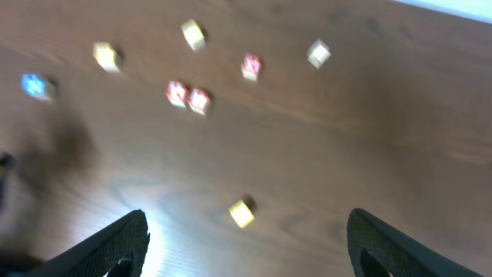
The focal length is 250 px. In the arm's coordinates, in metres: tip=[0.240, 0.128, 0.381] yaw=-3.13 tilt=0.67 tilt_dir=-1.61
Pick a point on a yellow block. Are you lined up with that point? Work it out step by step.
Yellow block: at (241, 214)
Where the gripper would land if lowered straight down: (235, 203)
Offset right in the image: about 0.011 m
Offset up in the image: about -0.017 m
Image right, in the arm's axes = (cos(yaw), sin(yaw)) = (cos(-3.13), sin(-3.13)) = (-1.000, -0.012)
Image up, in the arm's axes = (-sin(yaw), cos(yaw)) = (0.012, -1.000)
Move = offset right * image right + offset up * image up = 0.011 * (-1.000, -0.012) + (-0.017) * (0.012, -1.000) = (-0.011, 0.017) m
New position = tip + move = (0.240, 0.128) + (-0.011, 0.017) = (0.229, 0.145) m
Length of the move = sqrt((-0.011)^2 + 0.017^2) = 0.02025 m
Lined up (within 0.02 m)? 0.02025 >= 0.02, so no
